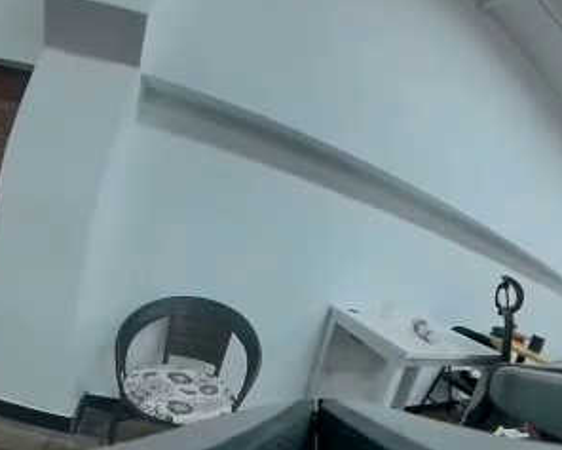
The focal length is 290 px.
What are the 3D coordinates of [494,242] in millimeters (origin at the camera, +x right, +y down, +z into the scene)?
(1642, 103, 1860)

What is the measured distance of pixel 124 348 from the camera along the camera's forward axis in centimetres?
94.0

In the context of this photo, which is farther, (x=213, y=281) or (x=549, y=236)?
(x=549, y=236)

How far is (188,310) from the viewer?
3.916ft

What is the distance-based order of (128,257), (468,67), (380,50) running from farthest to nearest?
1. (468,67)
2. (380,50)
3. (128,257)

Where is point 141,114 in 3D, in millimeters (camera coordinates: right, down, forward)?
(-597, -475, 1155)

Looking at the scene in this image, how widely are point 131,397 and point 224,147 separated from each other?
1.04 m

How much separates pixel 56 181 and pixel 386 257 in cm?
159.6

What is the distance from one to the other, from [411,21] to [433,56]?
24.0cm

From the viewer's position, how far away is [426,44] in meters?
1.43

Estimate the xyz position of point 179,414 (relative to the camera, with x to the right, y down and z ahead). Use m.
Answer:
(-0.328, 0.578, 0.759)

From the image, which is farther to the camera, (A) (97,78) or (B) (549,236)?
(B) (549,236)

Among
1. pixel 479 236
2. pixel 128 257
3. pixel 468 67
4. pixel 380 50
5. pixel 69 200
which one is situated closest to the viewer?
pixel 69 200

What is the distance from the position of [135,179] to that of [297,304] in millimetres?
945

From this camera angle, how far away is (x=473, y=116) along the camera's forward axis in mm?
1566

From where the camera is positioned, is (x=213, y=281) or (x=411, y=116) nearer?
(x=213, y=281)

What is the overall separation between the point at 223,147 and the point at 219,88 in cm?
26.2

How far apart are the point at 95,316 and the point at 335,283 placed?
115.6 centimetres

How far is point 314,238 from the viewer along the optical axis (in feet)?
4.66

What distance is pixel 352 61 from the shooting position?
4.185 feet

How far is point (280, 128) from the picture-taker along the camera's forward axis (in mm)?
1243

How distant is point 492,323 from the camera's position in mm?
1974

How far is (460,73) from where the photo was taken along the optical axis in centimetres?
152.4
